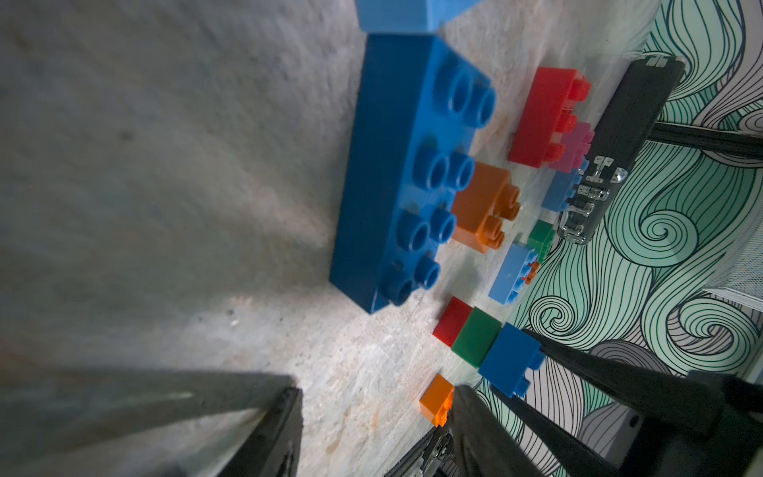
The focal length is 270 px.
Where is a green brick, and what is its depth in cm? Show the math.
Location: (481, 328)
Opposite edges: (464, 359), (489, 315)
Apparent span = √((489 - 464)² + (359 - 315)²) = 51 px
Physical span ≈ 3.1 cm
Depth = focal length × physical span / apparent span = 270 × 3.1 / 51 = 16.4 cm
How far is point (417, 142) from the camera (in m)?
0.06
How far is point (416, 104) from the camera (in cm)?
5.7
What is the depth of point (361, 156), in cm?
6.9
